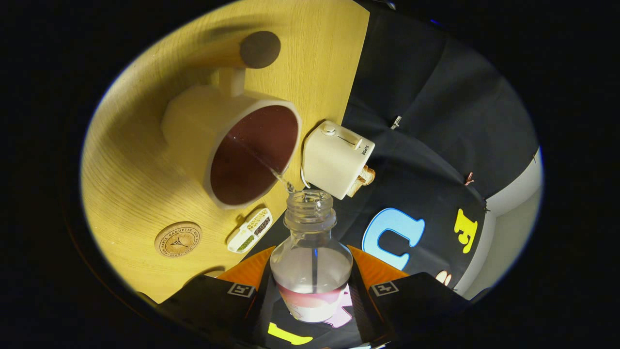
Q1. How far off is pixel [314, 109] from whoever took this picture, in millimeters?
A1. approx. 343 millimeters

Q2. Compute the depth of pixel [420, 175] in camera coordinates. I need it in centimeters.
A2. approx. 80.0 centimeters

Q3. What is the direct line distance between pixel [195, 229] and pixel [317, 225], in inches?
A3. approx. 8.5 inches

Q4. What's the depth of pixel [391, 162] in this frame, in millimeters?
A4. approx. 829 millimeters

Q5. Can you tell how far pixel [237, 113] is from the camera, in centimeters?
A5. approx. 5.4 centimeters

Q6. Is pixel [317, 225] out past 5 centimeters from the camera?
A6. yes

